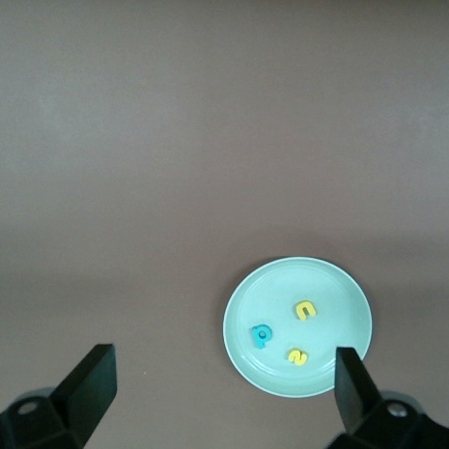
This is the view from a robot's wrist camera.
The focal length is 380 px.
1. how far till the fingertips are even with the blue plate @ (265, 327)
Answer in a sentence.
The forward distance from the fingertips along the tool axis to the blue plate @ (265, 327) is 0.332 m.
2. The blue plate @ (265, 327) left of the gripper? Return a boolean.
false
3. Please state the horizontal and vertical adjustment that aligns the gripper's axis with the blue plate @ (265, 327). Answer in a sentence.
In the gripper frame, pointing the fingers straight at the blue plate @ (265, 327) calls for a shift of 0.030 m right and 0.128 m down.
